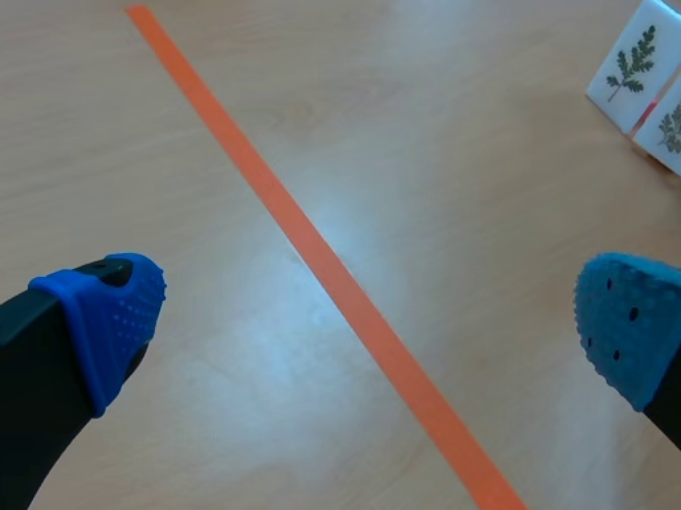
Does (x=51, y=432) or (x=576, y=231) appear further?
(x=576, y=231)

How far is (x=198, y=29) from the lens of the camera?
43.9cm

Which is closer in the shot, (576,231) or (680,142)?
(576,231)

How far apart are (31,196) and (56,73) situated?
0.124 meters

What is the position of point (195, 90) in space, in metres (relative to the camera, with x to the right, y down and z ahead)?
(-0.111, -0.125, 0.393)

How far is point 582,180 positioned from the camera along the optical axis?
1.296 feet

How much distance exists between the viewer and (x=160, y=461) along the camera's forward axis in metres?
0.239

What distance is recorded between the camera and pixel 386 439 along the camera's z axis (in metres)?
0.258

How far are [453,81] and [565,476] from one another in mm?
321

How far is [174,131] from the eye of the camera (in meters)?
0.362

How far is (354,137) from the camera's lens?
0.386 m

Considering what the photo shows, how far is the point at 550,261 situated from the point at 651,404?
0.262 meters

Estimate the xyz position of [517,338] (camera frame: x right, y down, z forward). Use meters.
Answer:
(0.102, 0.048, 0.302)

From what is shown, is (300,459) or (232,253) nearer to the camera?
(300,459)

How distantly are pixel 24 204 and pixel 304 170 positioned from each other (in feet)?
0.578

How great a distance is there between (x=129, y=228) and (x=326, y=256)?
12.0 centimetres

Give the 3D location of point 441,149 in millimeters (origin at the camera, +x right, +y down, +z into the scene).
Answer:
(76, -80, 393)

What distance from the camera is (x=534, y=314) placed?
1.025 feet

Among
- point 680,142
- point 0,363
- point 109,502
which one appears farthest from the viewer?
point 680,142

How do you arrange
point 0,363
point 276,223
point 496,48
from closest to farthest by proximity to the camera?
1. point 0,363
2. point 276,223
3. point 496,48

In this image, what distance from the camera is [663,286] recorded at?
8.7 centimetres

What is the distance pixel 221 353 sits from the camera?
273 mm
